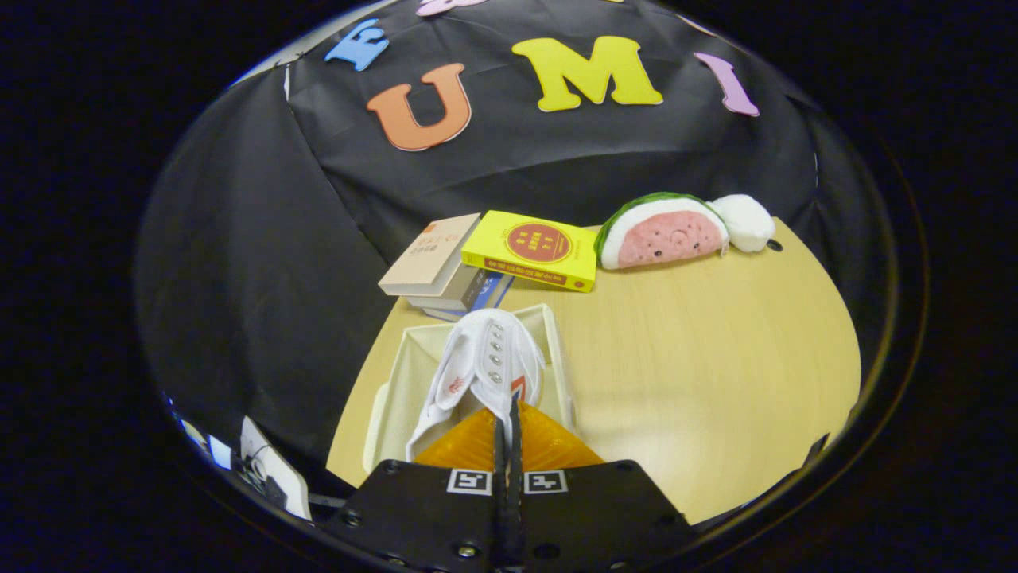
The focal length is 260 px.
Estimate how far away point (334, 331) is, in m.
0.708
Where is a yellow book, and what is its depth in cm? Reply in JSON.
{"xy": [538, 249], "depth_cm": 48.5}
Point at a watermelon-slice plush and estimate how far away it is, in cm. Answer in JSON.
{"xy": [666, 228], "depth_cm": 40.6}
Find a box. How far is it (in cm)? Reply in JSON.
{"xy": [401, 395], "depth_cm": 25.6}
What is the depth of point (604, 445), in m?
0.261
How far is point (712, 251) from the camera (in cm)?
44.2
